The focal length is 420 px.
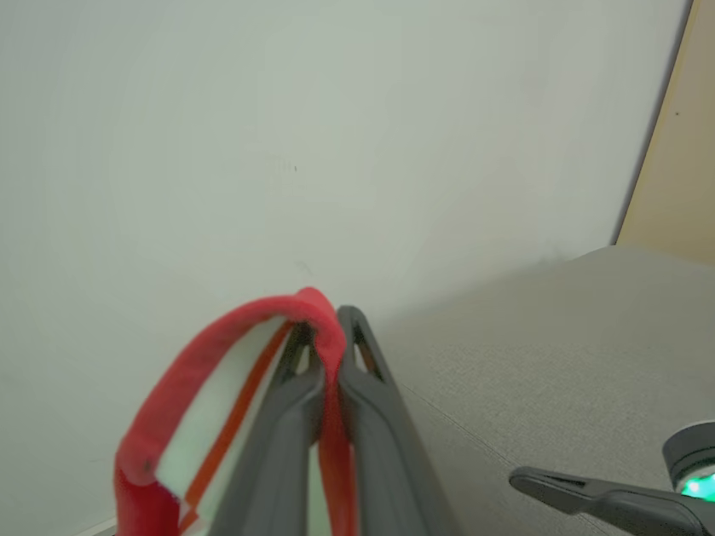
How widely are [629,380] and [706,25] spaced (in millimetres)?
1105

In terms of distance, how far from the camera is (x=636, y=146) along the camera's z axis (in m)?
1.376

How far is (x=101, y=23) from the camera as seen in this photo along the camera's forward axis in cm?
41.4

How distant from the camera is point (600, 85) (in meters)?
1.098

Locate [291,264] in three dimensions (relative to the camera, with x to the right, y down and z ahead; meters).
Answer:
(-0.107, -0.006, 0.669)

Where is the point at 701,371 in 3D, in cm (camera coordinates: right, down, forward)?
(51.0, 15.5, 63.7)

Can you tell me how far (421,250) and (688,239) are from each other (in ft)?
3.100

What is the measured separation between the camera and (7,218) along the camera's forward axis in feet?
1.335

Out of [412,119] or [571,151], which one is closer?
[412,119]

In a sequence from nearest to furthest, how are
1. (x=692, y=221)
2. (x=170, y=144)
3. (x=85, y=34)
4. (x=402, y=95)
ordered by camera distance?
(x=85, y=34), (x=170, y=144), (x=402, y=95), (x=692, y=221)

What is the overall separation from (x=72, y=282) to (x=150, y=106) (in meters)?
0.229

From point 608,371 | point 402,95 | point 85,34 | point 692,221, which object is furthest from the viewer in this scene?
point 692,221

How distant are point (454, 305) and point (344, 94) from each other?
1.887ft

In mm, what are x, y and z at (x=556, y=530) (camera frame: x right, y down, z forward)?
(216, 285, 449)

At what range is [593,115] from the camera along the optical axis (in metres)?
1.130

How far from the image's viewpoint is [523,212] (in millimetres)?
1067

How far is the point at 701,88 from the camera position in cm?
119.0

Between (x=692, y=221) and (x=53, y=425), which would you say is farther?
(x=692, y=221)

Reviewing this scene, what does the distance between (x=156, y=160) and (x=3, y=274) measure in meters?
0.213

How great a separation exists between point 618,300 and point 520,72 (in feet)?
1.627

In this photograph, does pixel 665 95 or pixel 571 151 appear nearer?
pixel 571 151

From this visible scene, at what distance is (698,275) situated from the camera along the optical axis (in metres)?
1.004

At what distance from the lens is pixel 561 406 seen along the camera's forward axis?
1.829 feet
